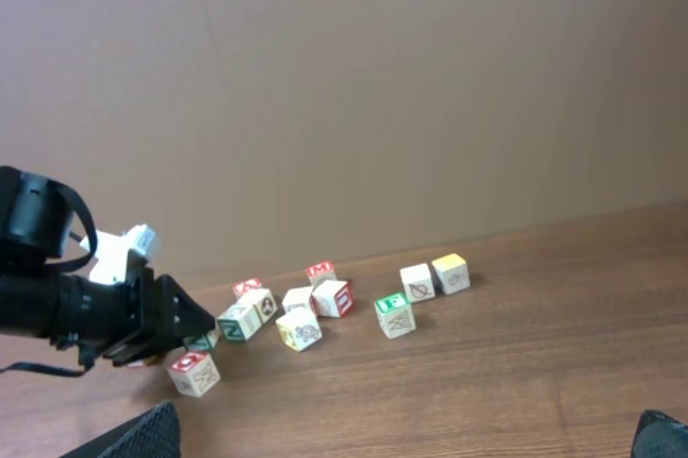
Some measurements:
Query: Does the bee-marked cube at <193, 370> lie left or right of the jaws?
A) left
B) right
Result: A
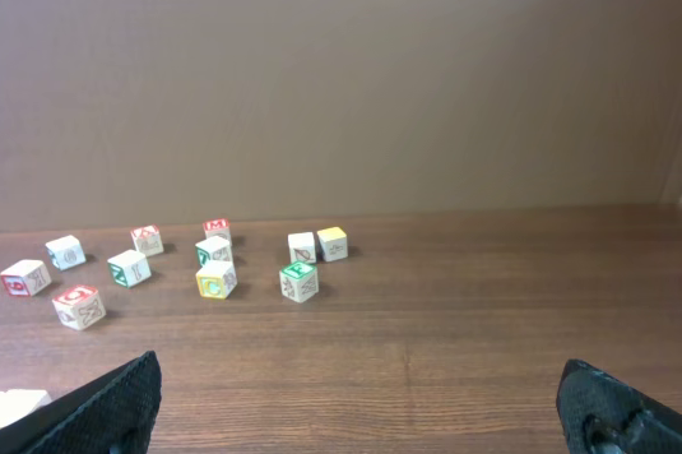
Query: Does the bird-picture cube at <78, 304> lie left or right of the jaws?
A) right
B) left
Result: B
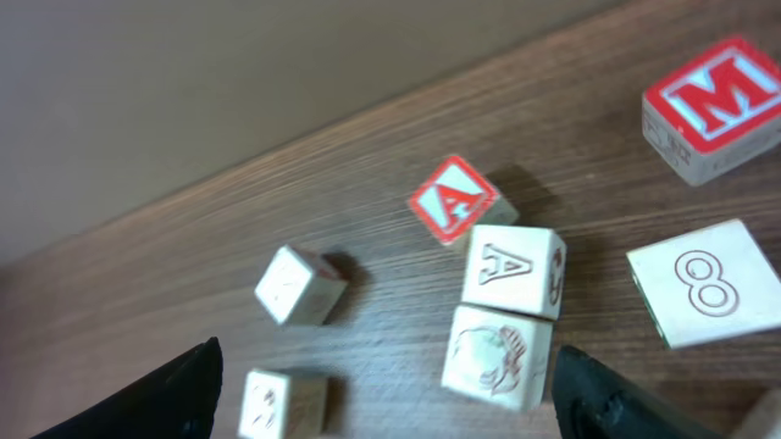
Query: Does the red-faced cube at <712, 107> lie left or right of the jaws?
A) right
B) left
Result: A
